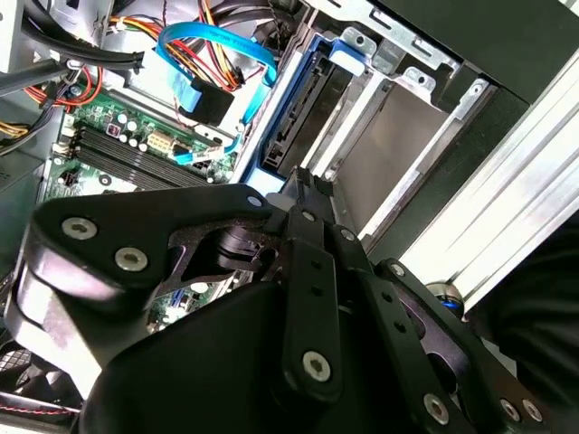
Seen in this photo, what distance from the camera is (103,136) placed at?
0.32 m

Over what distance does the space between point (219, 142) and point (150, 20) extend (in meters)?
0.11

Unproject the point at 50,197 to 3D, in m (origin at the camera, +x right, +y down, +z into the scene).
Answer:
(-0.243, -0.018, 0.361)

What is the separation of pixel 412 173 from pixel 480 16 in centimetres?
7.5

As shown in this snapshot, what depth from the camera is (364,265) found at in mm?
114

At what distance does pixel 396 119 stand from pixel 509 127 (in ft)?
0.38

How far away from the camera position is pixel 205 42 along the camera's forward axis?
24.1cm

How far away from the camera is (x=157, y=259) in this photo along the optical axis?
0.239 ft

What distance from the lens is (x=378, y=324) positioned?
0.08 m

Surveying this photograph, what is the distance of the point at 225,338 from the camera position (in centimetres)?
6.9

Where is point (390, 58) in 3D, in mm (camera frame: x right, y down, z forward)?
(49, -76, 172)

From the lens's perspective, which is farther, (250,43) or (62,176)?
(62,176)

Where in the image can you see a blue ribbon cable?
[192,31]

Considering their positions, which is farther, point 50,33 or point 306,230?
point 50,33

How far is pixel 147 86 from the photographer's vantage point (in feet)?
1.04

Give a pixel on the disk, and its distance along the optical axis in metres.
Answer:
(307, 103), 0.183 metres

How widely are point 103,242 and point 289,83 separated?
0.461 feet

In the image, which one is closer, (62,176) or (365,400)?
(365,400)

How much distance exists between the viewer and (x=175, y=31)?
0.559 feet
